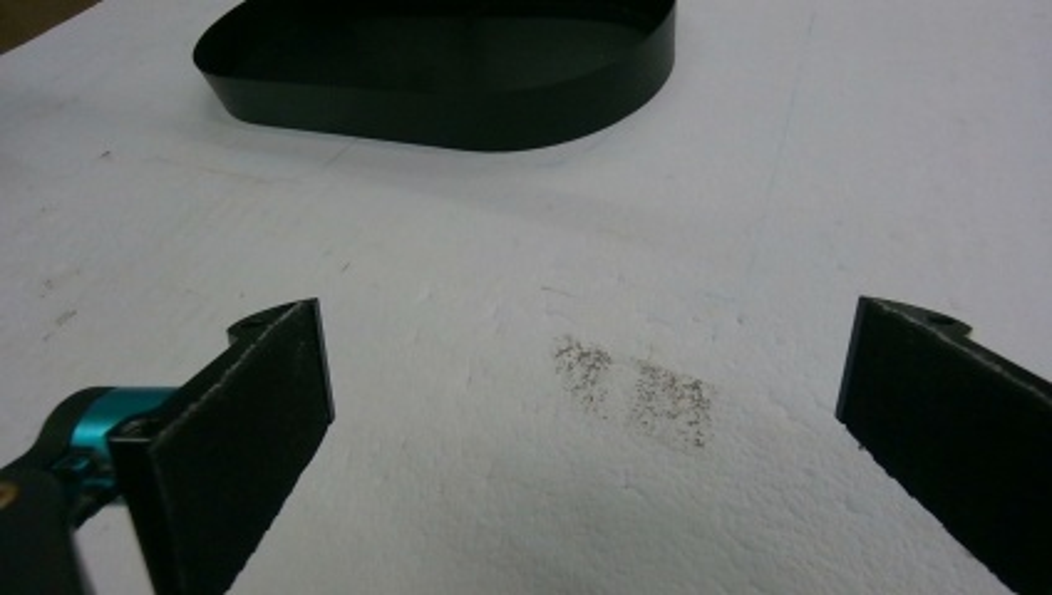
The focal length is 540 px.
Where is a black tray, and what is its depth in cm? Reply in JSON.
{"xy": [497, 75], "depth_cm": 29.4}
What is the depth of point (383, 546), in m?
0.14
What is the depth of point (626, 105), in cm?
24.4
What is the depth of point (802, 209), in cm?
19.2
